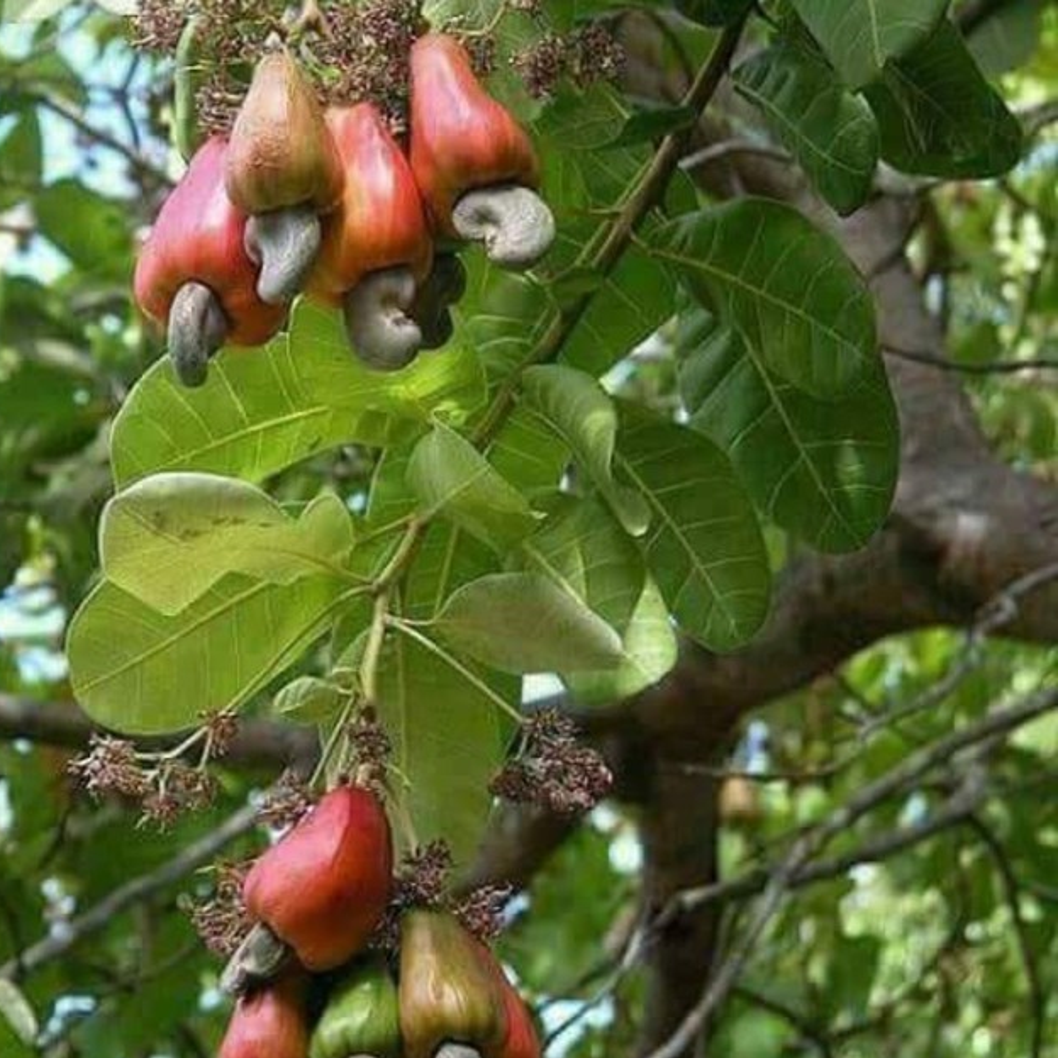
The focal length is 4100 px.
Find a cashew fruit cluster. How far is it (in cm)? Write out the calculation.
Pixel: (343, 212)
Edge pixels: (136, 290), (533, 148)
Span in the image = √((533 - 136)² + (290 - 148)²) = 422 px
Physical span ≈ 11.7 cm
Distance from the camera = focal length × physical span / span in the image = 4100 × 11.7 / 422 = 113.7 cm
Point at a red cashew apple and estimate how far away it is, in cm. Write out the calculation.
Pixel: (375, 239)
Edge pixels: (365, 104), (382, 368)
Span in the image = √((382 - 365)² + (368 - 104)²) = 265 px
Physical span ≈ 7.3 cm
Distance from the camera = focal length × physical span / span in the image = 4100 × 7.3 / 265 = 112.9 cm
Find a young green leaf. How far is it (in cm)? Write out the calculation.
Pixel: (236, 421)
Edge pixels: (114, 428), (416, 424)
Span in the image = √((416 - 114)² + (428 - 424)²) = 302 px
Physical span ≈ 9.4 cm
Distance from the camera = focal length × physical span / span in the image = 4100 × 9.4 / 302 = 127.6 cm
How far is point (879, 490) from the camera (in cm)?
134.8
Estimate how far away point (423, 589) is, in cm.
130.9
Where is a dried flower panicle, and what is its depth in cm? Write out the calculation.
Pixel: (143, 780)
Edge pixels: (73, 760), (212, 801)
Span in the image = √((212 - 73)² + (801 - 760)²) = 145 px
Physical span ≈ 4.2 cm
Distance from the camera = focal length × physical span / span in the image = 4100 × 4.2 / 145 = 118.8 cm
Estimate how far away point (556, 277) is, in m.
1.320
